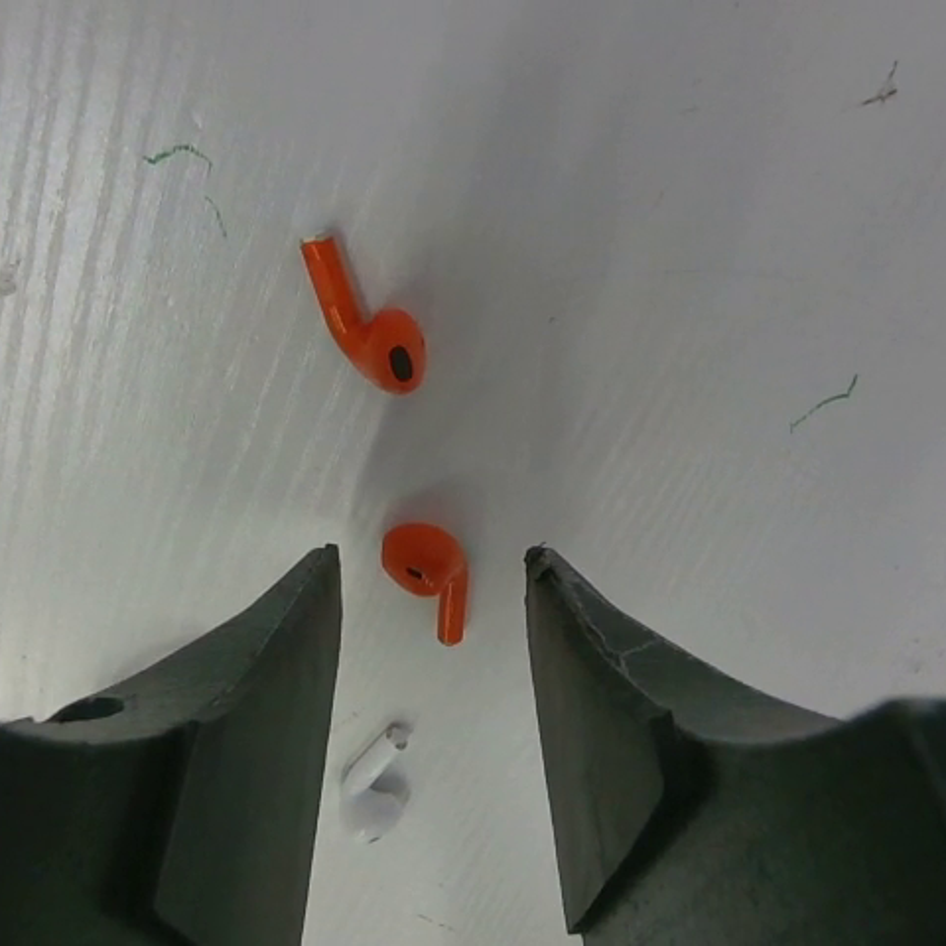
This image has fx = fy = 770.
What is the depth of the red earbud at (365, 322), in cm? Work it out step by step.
Physical size: about 3.0 cm
Edge pixels: (304, 260), (421, 379)
Size in pixels = sqrt((421 - 304)^2 + (379 - 260)^2) = 167 px
Depth = focal length * physical size / size in pixels = 770 * 3.0 / 167 = 13.8 cm
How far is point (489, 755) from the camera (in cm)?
19.6
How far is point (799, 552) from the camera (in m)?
0.178
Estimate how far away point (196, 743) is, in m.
0.059
